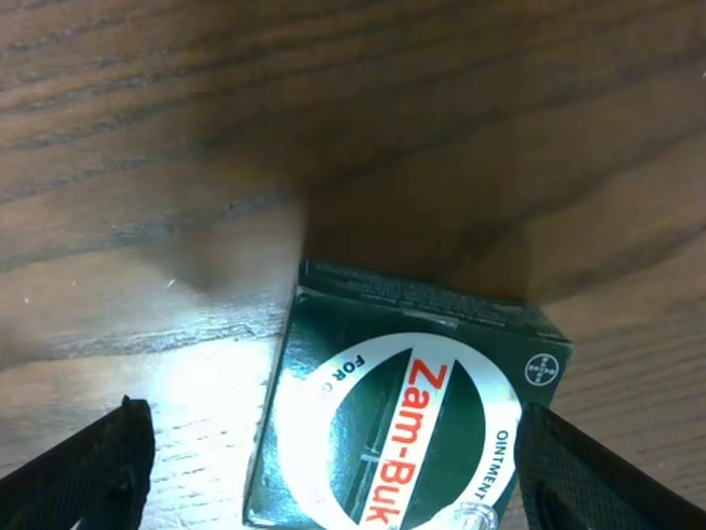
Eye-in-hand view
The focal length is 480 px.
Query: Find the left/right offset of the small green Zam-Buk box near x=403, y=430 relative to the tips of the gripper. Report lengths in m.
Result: Right by 0.016 m.
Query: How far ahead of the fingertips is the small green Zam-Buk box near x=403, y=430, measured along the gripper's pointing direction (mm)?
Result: 11 mm.
